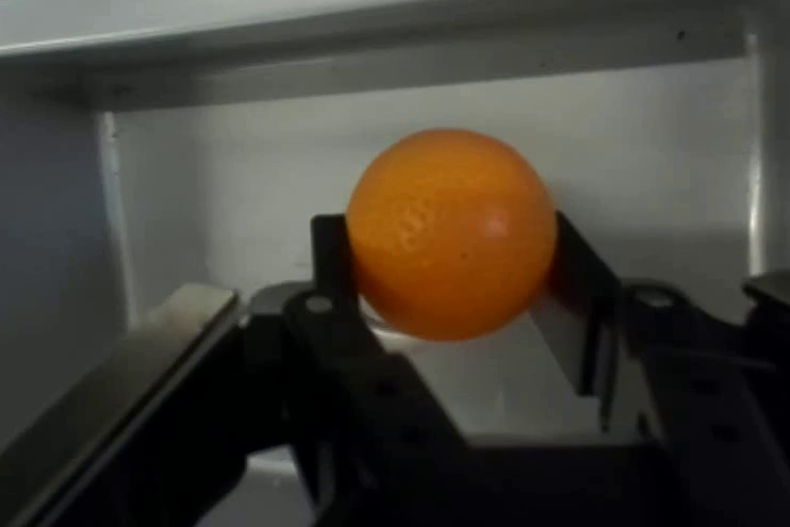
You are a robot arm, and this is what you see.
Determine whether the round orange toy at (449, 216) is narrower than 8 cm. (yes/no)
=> yes
